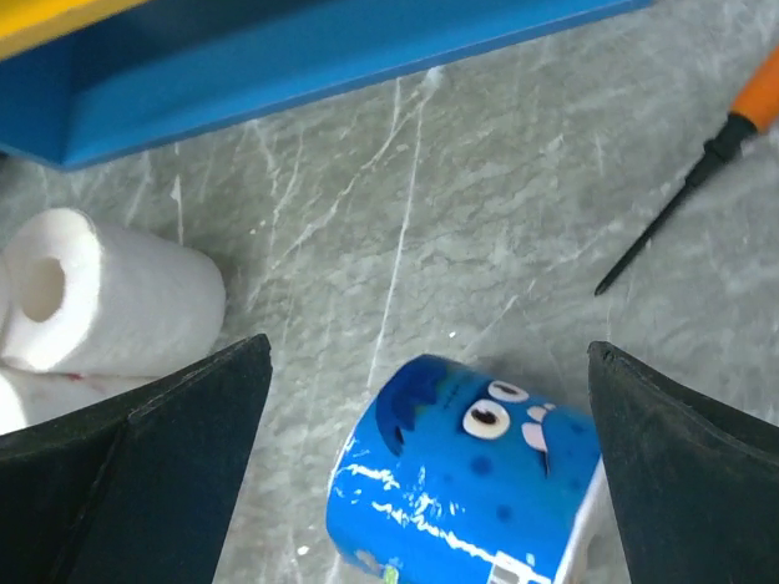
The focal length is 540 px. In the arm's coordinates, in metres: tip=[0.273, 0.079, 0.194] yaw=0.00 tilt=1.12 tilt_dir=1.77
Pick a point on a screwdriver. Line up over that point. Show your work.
Screwdriver: pixel (731, 123)
Spot straight below the gripper: (558, 376)
Gap right in the image ~ 0.104 m
Gap up in the image ~ 0.134 m
Image right, in the arm's axes = (cos(yaw), sin(yaw)) = (cos(0.00), sin(0.00)) = (1.000, 0.000)
Image up, in the arm's axes = (-sin(yaw), cos(yaw)) = (0.000, 1.000)
Move = gap right * image right + gap up * image up = 0.104 * (1.000, 0.000) + 0.134 * (0.000, 1.000) = (0.104, 0.134) m
New position = tip + move = (0.273, 0.079) + (0.104, 0.134) = (0.377, 0.213) m
Length of the move = sqrt(0.104**2 + 0.134**2) = 0.170 m
Lined up already (within 0.02 m)? 0.170 >= 0.02, so no
